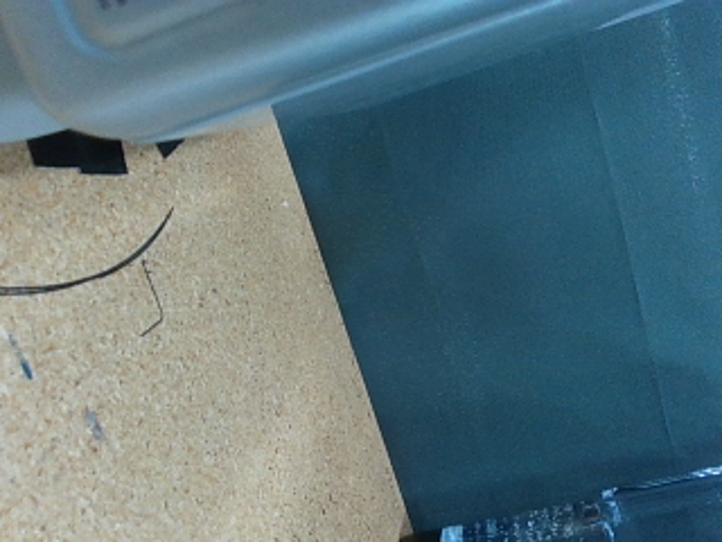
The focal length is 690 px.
estimated depth of the spot at [253, 50] - 3.4 in
the spot at [210, 516] distance from lens - 9.7 in
depth at the spot at [113, 165] - 9.6 in
distant one of the spot at [689, 66], the spot at [368, 55] - the spot at [689, 66]
lens-to-spot at [80, 208] distance - 8.6 in
